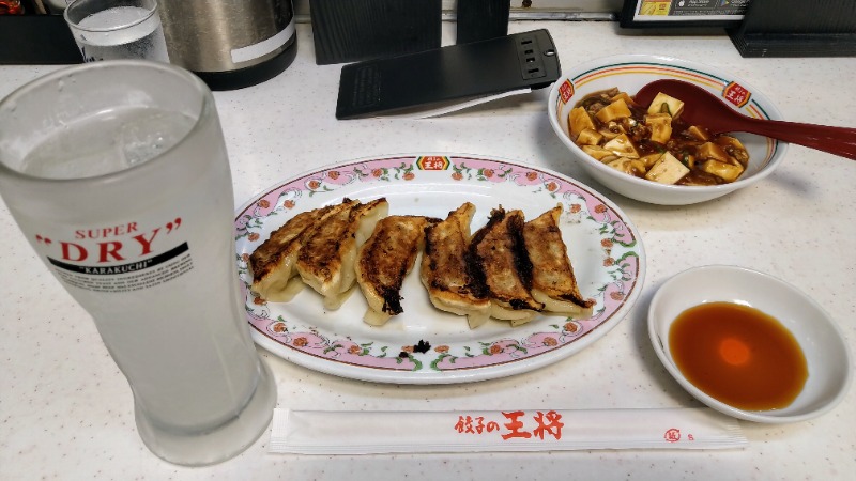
Query: What's the camera-distance offset of the ceramic bowl of mapo tofu @ 659,132 beyond the oval floral plate @ 421,322, in centimeters?
Result: ~9.4 cm.
Query: The grilled gyoza dumpling @ 453,268: more than 20 cm from the lens or not? Reply YES or NO.
Result: YES.
Query: Estimate the distance that separates the oval floral plate @ 421,322 and the point at 489,65. Measure in centimeters.
Result: ~22.2 cm.
Query: How far is the chopsticks in paper wrapper @ 501,431 from where the picture was taken, in centimeters?
Result: ~42.3 cm.
Query: Camera distance of the small white sauce dish @ 770,304, in centimeters?
Result: ~47.5 cm.
